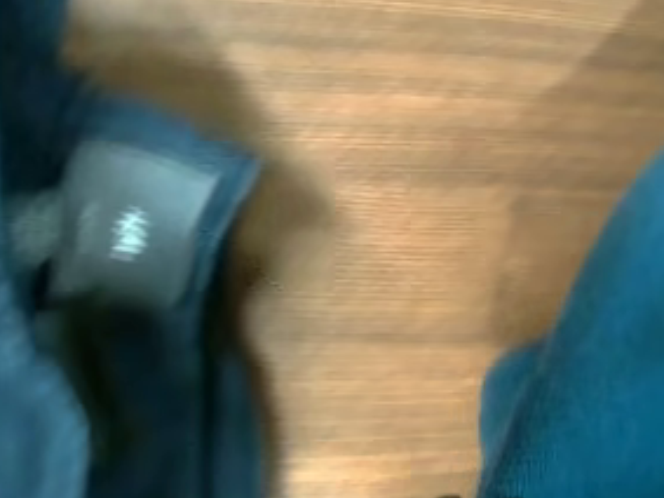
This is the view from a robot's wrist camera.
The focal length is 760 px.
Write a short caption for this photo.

Blue fabric on a wooden surface

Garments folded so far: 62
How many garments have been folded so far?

62 garments

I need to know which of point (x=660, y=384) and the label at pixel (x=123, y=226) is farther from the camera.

point (x=660, y=384)

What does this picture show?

It is a blurry close-up of dark blue fabric with a grey tag at the left and brighter blue material at the right, over a wood-grain surface.

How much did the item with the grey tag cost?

The photo can't show what it cost.

